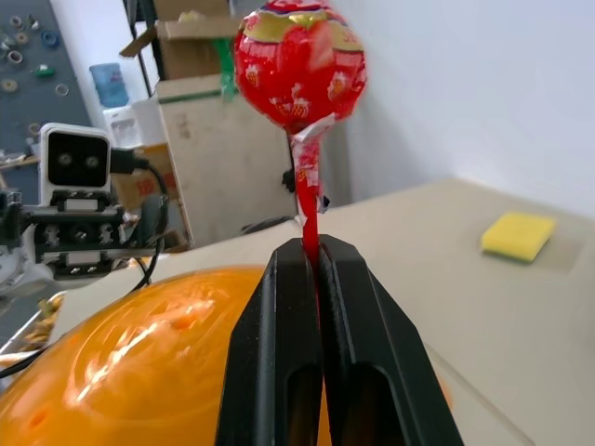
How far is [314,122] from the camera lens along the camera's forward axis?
9.8 centimetres

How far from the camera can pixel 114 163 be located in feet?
0.904

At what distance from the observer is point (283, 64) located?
0.094m

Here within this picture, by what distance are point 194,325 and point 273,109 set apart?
8.4 centimetres

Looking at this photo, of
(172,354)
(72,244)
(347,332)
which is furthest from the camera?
(72,244)

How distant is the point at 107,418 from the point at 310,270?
8.5 cm

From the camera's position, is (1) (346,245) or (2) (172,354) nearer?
(1) (346,245)

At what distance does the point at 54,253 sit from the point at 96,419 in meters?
0.161

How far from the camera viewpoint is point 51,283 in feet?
0.784

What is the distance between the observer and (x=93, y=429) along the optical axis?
0.109 m

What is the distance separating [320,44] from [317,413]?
0.084m

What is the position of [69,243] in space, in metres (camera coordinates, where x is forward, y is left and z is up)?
(0.240, 0.147, -0.014)

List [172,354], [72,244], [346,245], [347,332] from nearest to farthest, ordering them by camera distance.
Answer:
1. [347,332]
2. [346,245]
3. [172,354]
4. [72,244]

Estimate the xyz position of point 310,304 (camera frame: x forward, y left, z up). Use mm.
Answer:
(65, -3, -15)

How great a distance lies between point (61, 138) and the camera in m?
0.250

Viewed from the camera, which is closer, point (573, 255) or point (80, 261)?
point (80, 261)

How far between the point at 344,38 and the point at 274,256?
62 mm

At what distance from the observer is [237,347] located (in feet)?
0.202

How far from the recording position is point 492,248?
53.3 cm

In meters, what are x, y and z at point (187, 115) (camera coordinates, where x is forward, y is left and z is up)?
(0.950, 0.271, 0.276)

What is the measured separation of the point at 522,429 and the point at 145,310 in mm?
312

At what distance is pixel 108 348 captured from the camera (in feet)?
0.429
